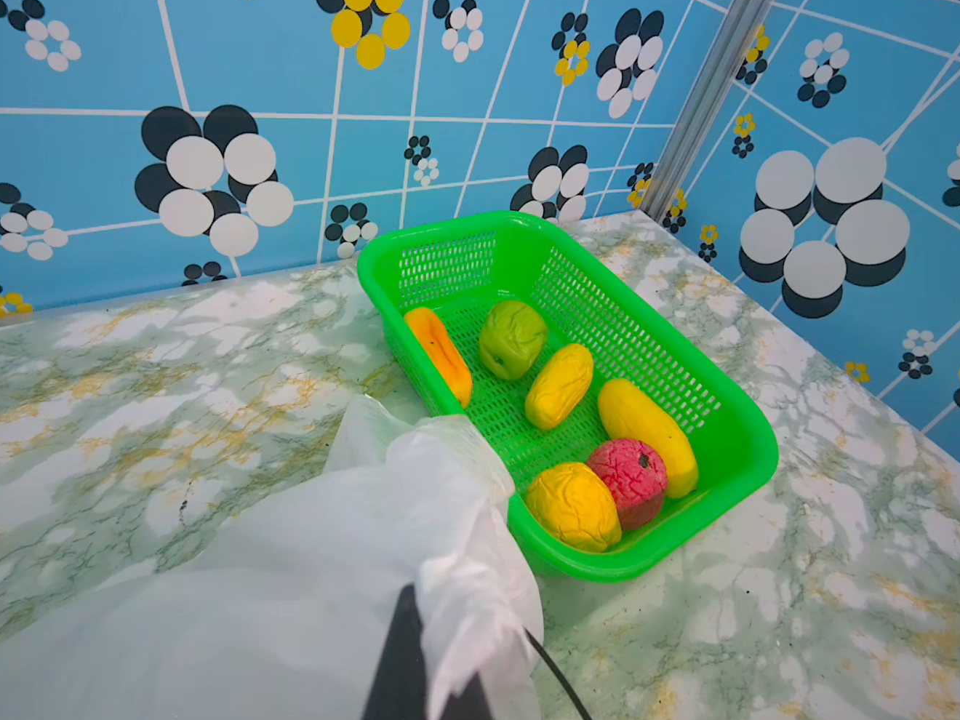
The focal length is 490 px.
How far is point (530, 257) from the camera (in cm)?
60.5
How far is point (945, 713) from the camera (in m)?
0.368
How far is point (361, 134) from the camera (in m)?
0.582
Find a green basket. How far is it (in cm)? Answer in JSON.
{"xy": [458, 265], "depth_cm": 58.9}
